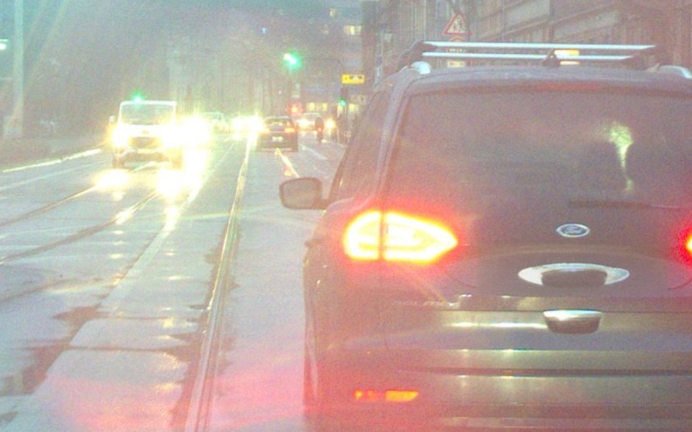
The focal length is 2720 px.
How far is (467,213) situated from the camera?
9.67 m

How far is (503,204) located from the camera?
9631 mm

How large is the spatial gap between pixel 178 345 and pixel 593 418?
4.90 feet

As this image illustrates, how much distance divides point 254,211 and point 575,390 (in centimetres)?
130

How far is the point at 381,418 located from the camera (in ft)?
31.7

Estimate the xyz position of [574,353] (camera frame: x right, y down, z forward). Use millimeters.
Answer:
(807, 479, 9563)

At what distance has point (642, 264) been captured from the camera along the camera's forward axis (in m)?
9.60

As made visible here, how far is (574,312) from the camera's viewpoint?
9.58 metres

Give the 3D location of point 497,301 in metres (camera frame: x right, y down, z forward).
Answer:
(0.53, 0.30, 9.57)

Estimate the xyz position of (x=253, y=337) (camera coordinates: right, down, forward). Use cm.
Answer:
(-33, 43, 966)

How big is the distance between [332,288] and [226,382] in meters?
0.50

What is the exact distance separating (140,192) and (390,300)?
3.16 feet

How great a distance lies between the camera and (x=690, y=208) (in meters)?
9.63

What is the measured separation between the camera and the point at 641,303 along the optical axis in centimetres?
961

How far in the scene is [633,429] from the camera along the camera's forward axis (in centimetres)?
954

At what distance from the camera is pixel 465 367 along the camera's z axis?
9.63 metres

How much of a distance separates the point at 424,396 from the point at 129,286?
3.64 ft

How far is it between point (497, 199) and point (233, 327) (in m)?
1.04
